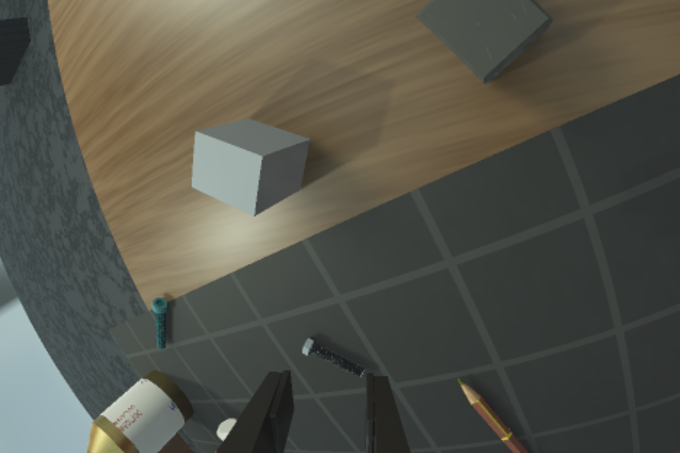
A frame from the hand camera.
[INFO] the bolt seen at column 332, row 356 offset from the jaw tips along pointing direction: 8.3 cm
[INFO] TCP centering move for the spot at column 394, row 230: right 2.3 cm and up 3.3 cm
[INFO] distance from fingertips to the bolt seen at column 160, row 309: 19.1 cm
[INFO] remaining stroke from the gripper tips to the bottle: 11.1 cm
[INFO] required lateral move for the pencil: right
[INFO] forward fingertip travel left to the pencil: 5.3 cm
